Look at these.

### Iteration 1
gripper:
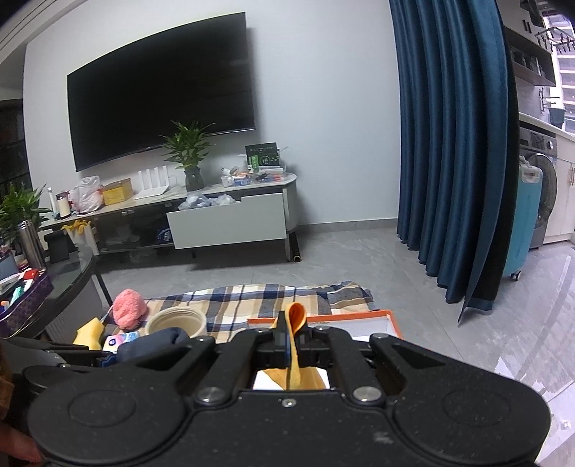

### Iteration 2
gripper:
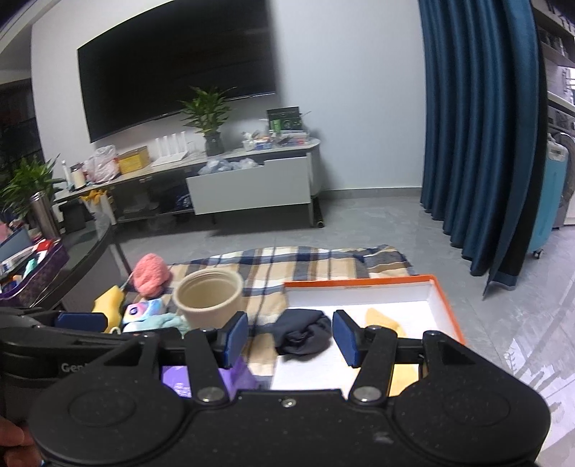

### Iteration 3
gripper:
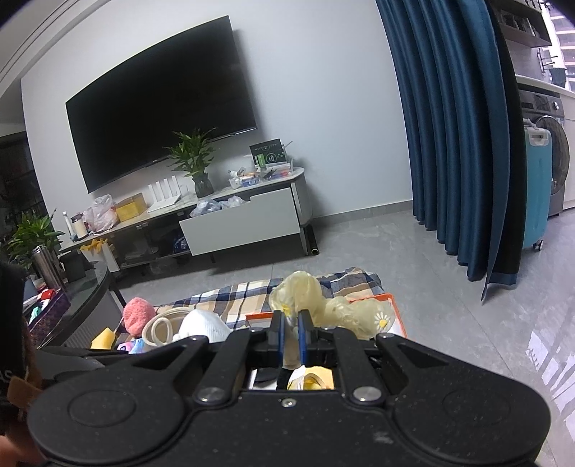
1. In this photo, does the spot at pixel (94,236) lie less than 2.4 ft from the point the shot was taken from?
No.
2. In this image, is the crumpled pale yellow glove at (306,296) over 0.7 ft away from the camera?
No.
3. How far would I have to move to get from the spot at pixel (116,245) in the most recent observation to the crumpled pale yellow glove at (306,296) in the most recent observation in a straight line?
~5.9 ft.
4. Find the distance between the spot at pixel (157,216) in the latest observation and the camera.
~4.6 ft.
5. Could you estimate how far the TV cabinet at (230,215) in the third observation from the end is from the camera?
~4.2 ft.
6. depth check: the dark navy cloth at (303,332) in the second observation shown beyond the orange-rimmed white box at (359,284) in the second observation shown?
No.
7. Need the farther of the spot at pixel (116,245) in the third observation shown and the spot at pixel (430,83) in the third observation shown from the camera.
The spot at pixel (116,245) in the third observation shown.
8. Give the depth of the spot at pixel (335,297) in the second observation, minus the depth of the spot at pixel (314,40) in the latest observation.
-2.8 ft.
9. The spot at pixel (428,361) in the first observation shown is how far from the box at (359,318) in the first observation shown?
~1.1 ft.
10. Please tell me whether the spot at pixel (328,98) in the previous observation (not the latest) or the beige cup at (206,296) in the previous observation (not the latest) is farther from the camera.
The spot at pixel (328,98) in the previous observation (not the latest).
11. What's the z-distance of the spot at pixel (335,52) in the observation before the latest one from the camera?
~4.1 ft.
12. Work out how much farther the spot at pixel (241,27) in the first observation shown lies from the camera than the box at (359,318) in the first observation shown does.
~2.5 ft.
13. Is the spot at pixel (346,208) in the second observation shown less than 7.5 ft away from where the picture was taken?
Yes.
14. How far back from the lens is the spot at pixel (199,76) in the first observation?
~4.2 ft.
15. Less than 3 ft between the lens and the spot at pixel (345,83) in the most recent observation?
No.
